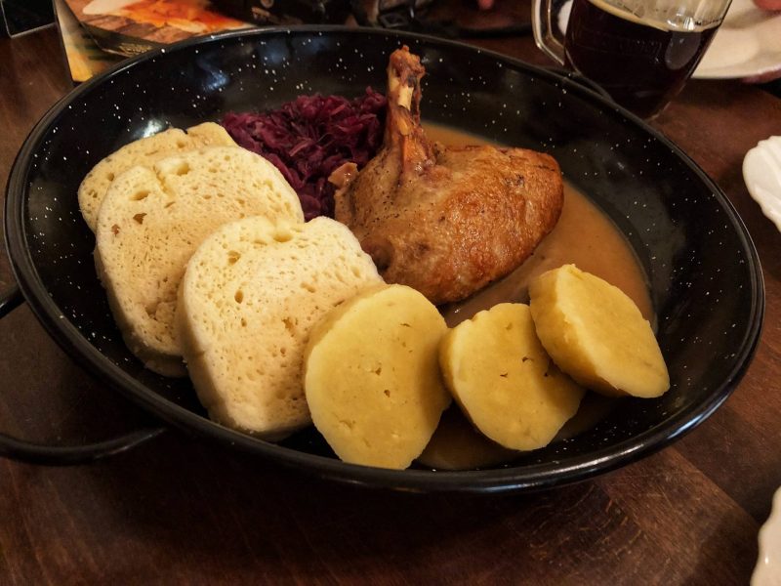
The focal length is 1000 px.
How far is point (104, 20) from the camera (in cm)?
53.3
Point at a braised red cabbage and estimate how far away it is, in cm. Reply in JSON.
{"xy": [313, 141], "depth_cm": 49.0}
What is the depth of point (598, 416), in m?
0.379
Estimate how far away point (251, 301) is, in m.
0.370
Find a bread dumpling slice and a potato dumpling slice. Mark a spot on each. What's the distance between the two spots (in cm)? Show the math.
Bread dumpling slice: pixel (173, 234), depth ≈ 39.6 cm
Potato dumpling slice: pixel (378, 377), depth ≈ 34.6 cm
Difference in the image plane ≈ 9.7 cm
Depth difference = 39.6 - 34.6 = 5.0 cm
Straight-line distance = √(difference in the image plane² + depth difference²) = √(9.7² + 5.0²) = 10.9 cm
